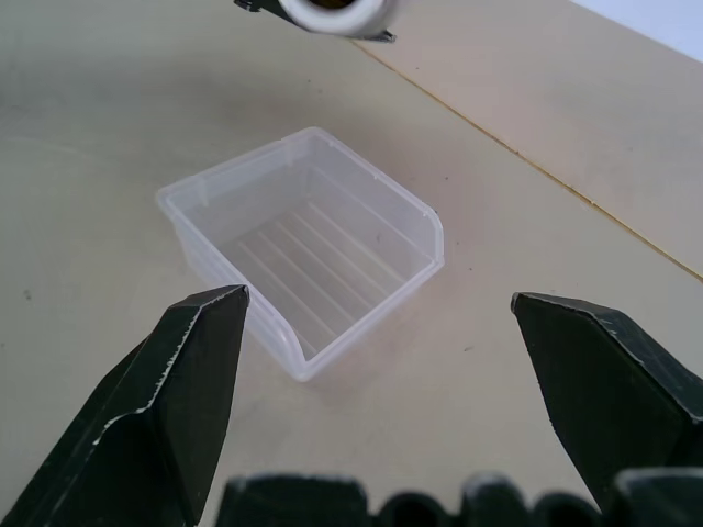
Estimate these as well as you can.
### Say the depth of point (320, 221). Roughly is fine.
The depth is 27 centimeters.

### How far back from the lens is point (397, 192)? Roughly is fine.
Maybe 25 centimeters.

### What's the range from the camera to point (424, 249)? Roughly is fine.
About 26 centimeters from the camera.

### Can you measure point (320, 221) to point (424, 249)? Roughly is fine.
7 centimeters

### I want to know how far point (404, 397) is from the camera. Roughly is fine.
20 centimeters, roughly.

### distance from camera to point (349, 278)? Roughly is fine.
Roughly 25 centimeters.

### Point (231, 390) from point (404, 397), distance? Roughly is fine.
Approximately 13 centimeters.

